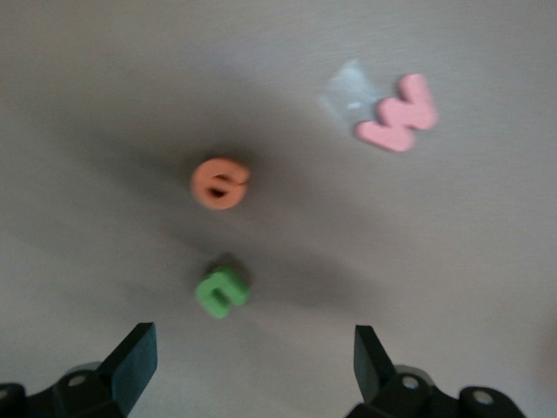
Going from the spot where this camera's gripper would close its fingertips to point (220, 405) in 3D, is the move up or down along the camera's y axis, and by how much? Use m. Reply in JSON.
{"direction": "down", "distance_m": 0.067}

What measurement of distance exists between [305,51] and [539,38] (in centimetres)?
10.5

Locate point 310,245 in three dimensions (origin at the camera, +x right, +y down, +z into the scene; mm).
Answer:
(16, 19, 183)

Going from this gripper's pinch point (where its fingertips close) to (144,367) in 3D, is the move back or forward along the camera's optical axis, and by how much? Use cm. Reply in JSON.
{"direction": "back", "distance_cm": 2.8}

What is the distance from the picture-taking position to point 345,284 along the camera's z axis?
0.622 feet

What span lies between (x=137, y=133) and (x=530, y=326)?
0.797ft

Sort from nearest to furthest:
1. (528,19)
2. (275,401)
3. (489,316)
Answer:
(528,19) → (489,316) → (275,401)

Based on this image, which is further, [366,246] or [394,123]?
[366,246]

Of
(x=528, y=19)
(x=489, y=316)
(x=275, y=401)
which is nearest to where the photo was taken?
(x=528, y=19)

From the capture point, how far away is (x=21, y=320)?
20.5 cm

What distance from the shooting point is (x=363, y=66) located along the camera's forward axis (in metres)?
0.16

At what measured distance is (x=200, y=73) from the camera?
6.28 inches

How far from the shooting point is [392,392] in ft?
0.33

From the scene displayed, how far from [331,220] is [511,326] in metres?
0.12

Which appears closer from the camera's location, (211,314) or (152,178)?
(152,178)

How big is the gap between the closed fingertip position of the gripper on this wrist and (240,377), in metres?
0.07

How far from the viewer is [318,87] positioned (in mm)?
160

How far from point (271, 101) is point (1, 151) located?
0.14 m

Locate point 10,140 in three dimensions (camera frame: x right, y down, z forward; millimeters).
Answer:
(-139, -36, 172)

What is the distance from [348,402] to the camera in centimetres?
21.3

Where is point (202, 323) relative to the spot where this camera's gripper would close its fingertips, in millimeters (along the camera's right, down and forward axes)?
(-36, 8, 37)

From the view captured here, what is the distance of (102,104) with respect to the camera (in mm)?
165

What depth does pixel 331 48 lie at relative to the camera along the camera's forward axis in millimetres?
154

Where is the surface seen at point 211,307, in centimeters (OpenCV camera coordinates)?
(-3.9, 5.5, 18.9)

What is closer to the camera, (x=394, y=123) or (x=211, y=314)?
(x=394, y=123)

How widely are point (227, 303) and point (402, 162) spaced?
0.403 ft

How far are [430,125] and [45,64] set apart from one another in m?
0.19
